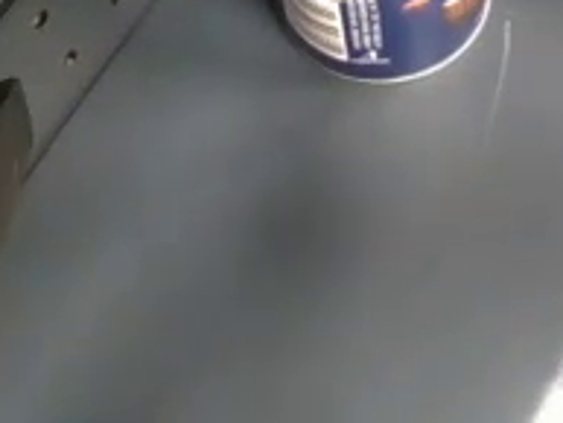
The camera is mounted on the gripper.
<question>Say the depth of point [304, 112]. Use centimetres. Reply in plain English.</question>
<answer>Relative to the camera, point [304, 112] sits at a depth of 28.5 centimetres.</answer>
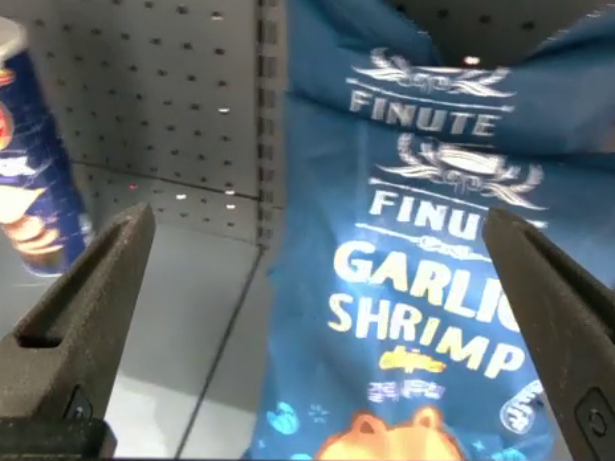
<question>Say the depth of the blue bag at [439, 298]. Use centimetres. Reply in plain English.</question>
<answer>Relative to the camera, the blue bag at [439, 298] sits at a depth of 22.0 centimetres.</answer>
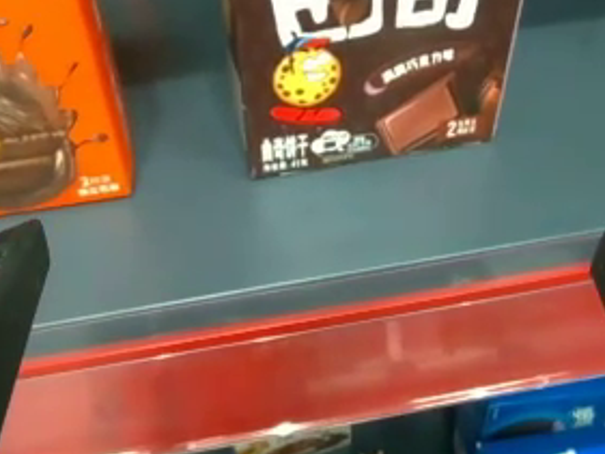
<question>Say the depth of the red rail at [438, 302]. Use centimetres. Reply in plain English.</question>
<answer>Relative to the camera, the red rail at [438, 302] sits at a depth of 22.3 centimetres.</answer>
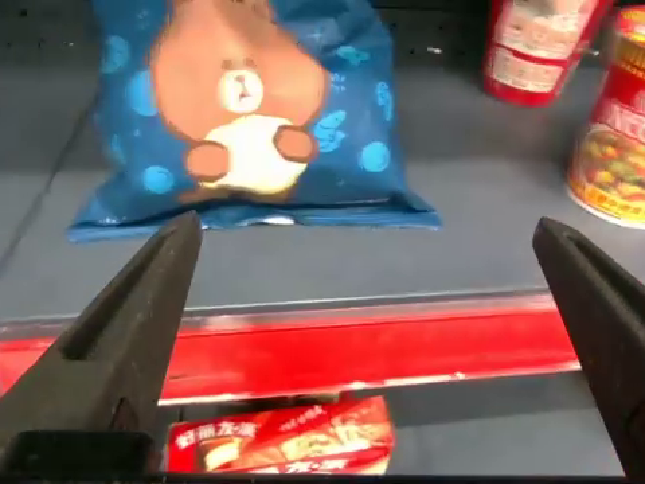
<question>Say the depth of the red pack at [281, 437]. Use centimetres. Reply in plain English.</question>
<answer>Relative to the camera, the red pack at [281, 437] sits at a depth of 49.1 centimetres.</answer>
